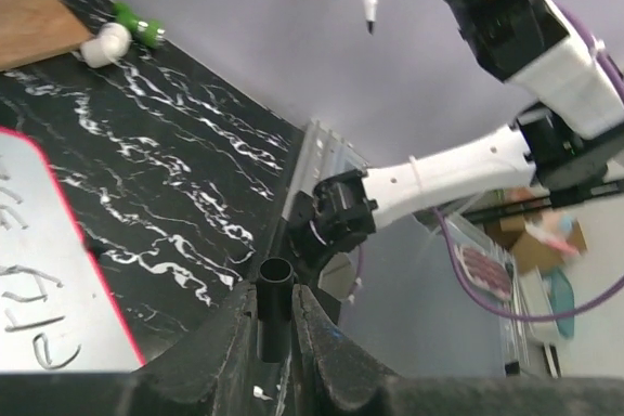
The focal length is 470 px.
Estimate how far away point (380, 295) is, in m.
0.74
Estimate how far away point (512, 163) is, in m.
0.54
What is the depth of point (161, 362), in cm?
8.3
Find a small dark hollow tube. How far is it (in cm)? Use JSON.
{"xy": [276, 273], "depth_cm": 13.8}
